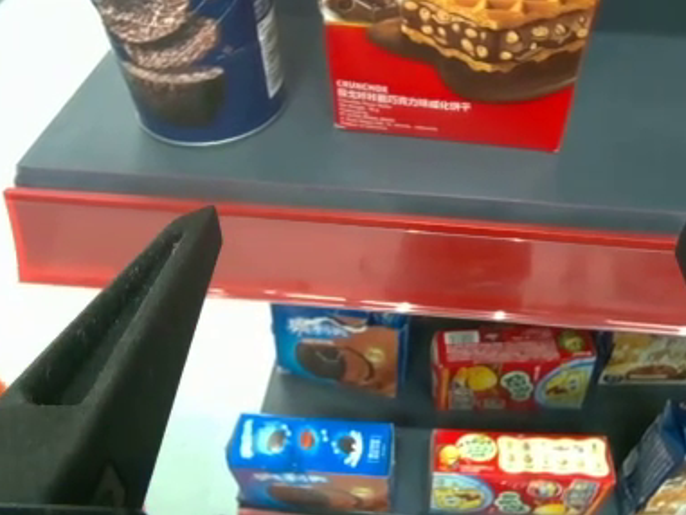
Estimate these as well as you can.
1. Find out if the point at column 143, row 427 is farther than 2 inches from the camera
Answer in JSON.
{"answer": true}
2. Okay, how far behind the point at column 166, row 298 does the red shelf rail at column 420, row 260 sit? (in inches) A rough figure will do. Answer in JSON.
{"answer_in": 5}
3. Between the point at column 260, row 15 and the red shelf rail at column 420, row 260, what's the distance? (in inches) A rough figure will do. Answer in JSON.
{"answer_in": 4}
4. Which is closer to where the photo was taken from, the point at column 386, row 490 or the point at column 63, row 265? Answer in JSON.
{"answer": "point at column 63, row 265"}
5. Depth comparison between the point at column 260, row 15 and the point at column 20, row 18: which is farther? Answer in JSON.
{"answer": "point at column 20, row 18"}
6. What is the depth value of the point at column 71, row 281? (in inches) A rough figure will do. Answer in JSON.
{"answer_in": 10}
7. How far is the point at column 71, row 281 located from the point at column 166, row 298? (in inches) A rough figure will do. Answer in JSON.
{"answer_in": 6}
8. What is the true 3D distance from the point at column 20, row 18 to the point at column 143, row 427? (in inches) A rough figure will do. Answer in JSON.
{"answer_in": 92}
